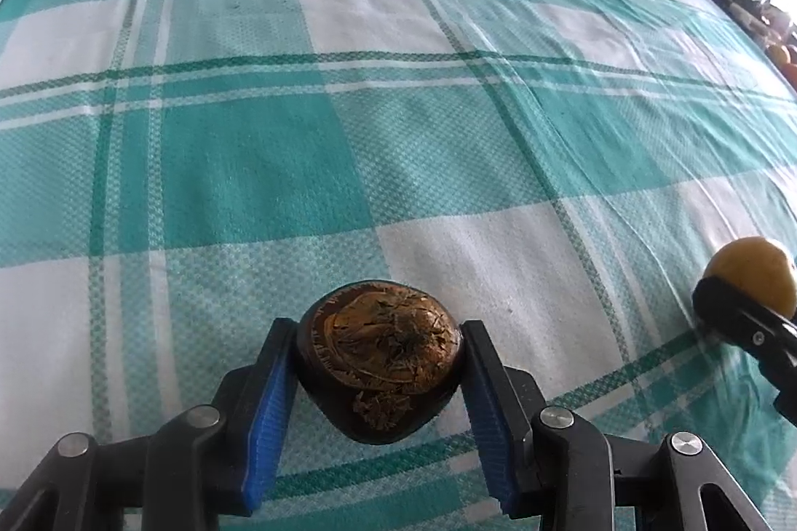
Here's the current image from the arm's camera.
Along the camera's axes, how far is it from the yellow fruit at (755, 264) to the dark brown wrinkled fruit at (379, 346) in each of left/right, up/down and forward/back? (in cm) 15.3 left; 1.0 down; 3.4 back
Is the width of the dark brown wrinkled fruit at (379, 346) larger than 6 centimetres? Yes or no? No.
